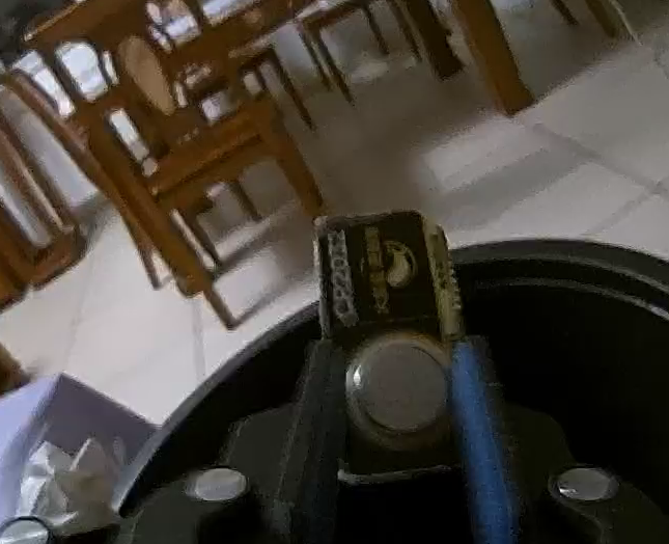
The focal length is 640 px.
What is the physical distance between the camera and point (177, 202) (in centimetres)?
172.8

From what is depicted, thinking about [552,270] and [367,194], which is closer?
[552,270]

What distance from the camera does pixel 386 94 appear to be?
284.2cm

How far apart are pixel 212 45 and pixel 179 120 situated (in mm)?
219

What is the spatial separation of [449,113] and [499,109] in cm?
26.2

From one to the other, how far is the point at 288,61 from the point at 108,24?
1.95 metres

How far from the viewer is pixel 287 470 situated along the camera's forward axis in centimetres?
9.7

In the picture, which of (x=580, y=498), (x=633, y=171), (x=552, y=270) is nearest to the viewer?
(x=580, y=498)

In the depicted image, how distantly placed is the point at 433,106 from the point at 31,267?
2245 mm

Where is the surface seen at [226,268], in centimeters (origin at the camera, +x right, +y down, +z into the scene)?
(-37.2, -1.0, 219.6)

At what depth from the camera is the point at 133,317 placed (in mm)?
2280

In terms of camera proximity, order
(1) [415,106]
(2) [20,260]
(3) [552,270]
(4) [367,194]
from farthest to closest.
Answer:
1. (2) [20,260]
2. (1) [415,106]
3. (4) [367,194]
4. (3) [552,270]

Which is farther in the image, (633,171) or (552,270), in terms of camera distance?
(633,171)

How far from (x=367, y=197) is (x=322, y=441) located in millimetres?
2025

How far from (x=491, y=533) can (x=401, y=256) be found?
0.08 meters

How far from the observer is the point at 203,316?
6.593 ft

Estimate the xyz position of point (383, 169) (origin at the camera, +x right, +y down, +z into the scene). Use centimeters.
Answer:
(17.0, -35.7, 222.4)

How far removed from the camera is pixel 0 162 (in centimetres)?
310.3

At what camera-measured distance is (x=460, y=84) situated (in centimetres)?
251.5

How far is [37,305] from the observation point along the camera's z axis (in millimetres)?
2925

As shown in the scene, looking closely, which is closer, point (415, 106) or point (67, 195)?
point (415, 106)

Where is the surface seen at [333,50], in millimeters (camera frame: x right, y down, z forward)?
(-17, -1224, 3418)

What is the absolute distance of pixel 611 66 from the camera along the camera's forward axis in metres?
2.00
